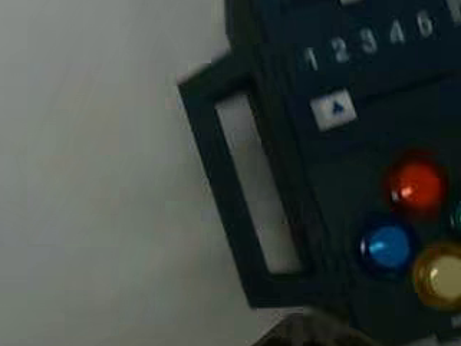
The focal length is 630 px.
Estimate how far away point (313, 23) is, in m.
0.311
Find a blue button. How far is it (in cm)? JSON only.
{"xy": [388, 247], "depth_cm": 30.5}
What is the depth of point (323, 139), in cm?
31.2
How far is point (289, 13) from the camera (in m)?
0.311
